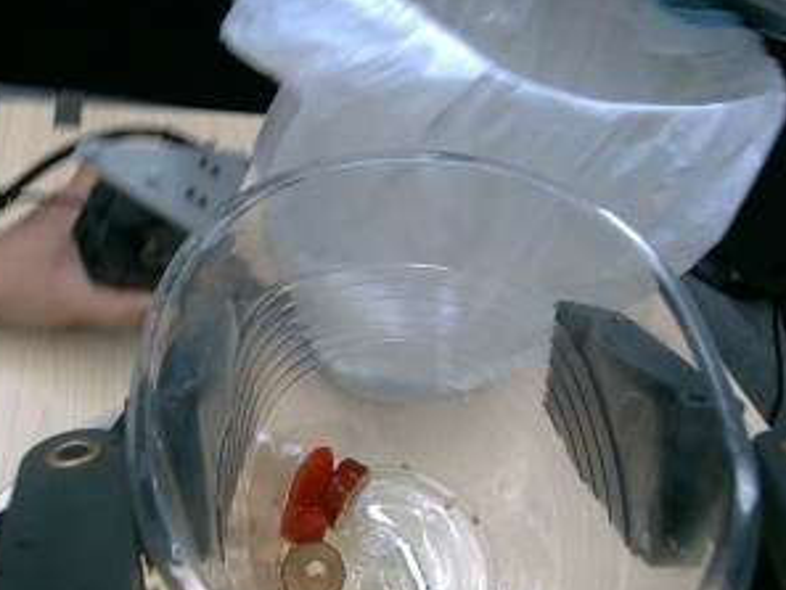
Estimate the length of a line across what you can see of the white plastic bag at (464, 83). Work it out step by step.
True size: about 25.8 cm
Opposite edges: (222, 28), (767, 152)
Apparent size = sqrt((767 - 222)^2 + (152 - 28)^2) = 559 px
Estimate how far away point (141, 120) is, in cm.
51.7
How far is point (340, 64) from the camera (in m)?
0.223
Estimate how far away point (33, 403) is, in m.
0.332
